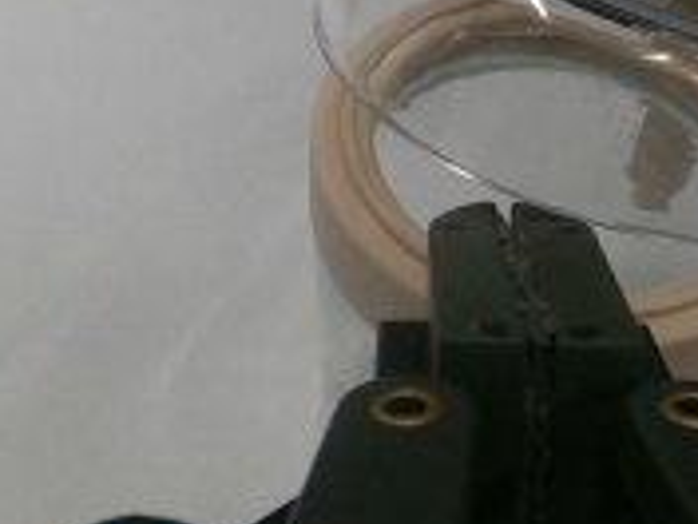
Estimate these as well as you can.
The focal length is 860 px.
### depth of pixel (208,263)
Reply in plain English.
In camera coordinates, pixel (208,263) has a depth of 0.236 meters.

### camera to pixel (200,506) distance pls
Reply in plain English.
From the viewpoint of this photo, pixel (200,506) is 0.195 meters away.

### Need to know if pixel (295,21) is further from the camera than pixel (311,371). Yes or no?
Yes.

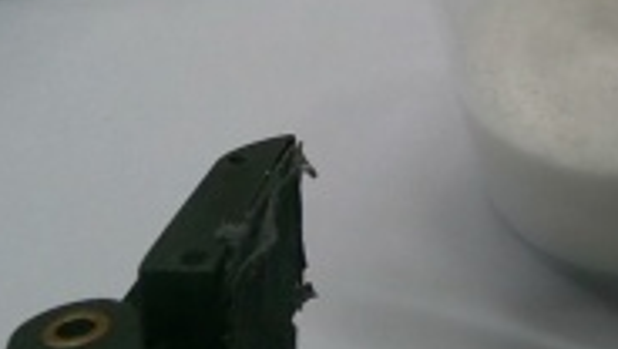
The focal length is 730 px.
### depth of pixel (219,35)
Reply in plain English.
In camera coordinates, pixel (219,35) has a depth of 0.257 meters.

### camera to pixel (468,283) distance pls
Reply in plain English.
From the viewpoint of this photo, pixel (468,283) is 0.147 meters away.

### Need to know if pixel (609,115) is further from the camera than pixel (216,152). Yes or no?
No.

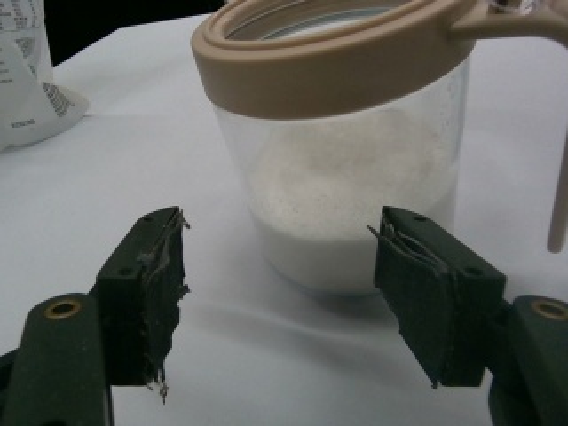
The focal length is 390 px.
### depth of pixel (32,34)
Reply in plain English.
In camera coordinates, pixel (32,34) has a depth of 0.267 meters.

### camera to pixel (327,123) distance pls
Reply in plain English.
From the viewpoint of this photo, pixel (327,123) is 0.098 meters away.

### Need to know if pixel (162,242) is further from the camera than pixel (236,338). Yes or no?
No.

